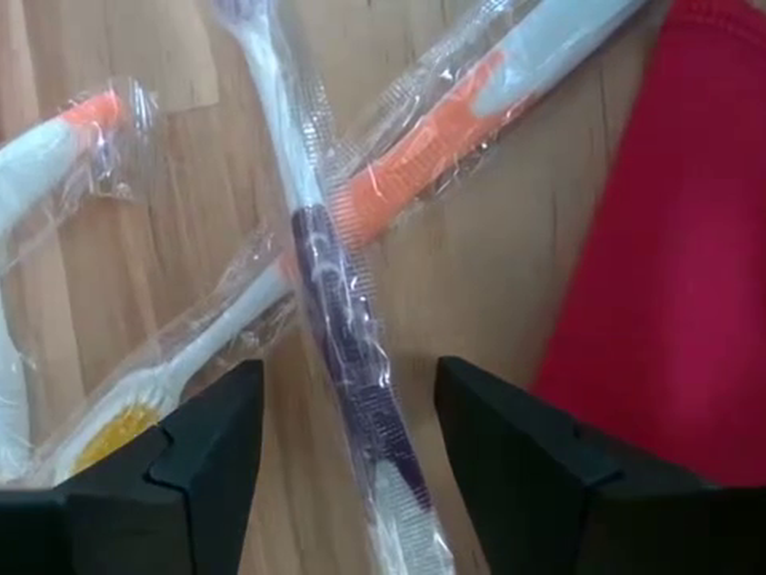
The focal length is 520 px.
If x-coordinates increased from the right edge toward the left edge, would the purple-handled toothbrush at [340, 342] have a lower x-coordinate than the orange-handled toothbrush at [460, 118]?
No.

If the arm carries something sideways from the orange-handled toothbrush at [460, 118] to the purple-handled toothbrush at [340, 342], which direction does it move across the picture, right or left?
Left.

